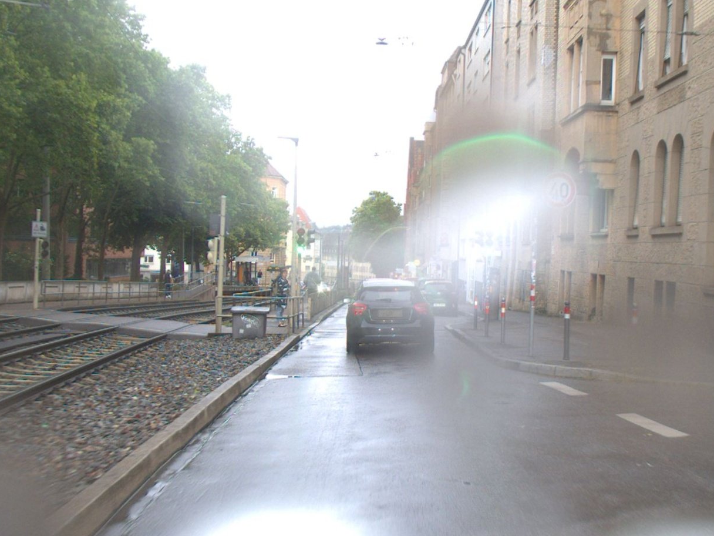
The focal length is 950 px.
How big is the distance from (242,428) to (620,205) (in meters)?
18.2

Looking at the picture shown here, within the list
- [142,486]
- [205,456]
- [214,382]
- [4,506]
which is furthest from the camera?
[214,382]

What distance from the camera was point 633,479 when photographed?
23.7ft

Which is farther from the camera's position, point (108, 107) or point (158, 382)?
point (108, 107)

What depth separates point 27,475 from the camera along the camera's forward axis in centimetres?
740

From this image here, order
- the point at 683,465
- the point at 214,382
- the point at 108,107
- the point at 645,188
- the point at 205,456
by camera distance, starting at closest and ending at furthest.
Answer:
1. the point at 683,465
2. the point at 205,456
3. the point at 214,382
4. the point at 645,188
5. the point at 108,107

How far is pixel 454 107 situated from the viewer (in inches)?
2939

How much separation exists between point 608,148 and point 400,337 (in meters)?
11.1

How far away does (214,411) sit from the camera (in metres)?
9.92

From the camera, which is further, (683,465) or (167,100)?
(167,100)

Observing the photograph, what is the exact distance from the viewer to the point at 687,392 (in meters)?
11.8

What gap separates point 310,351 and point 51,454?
37.3ft

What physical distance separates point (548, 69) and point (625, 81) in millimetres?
12899

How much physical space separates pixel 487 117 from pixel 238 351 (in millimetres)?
39412

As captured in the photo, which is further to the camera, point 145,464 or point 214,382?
point 214,382

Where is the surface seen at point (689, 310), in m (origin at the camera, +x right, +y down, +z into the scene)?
(7.05, 0.86, 19.79)

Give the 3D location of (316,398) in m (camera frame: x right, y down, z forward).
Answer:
(-0.51, 1.57, 12.03)

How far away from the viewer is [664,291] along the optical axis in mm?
21522

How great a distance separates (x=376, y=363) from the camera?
1723cm

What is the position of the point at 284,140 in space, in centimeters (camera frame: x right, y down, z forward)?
(-205, -345, 2699)

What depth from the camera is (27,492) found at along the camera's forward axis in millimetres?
6788

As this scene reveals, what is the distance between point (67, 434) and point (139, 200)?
5540cm

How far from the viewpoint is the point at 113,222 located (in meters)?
72.3
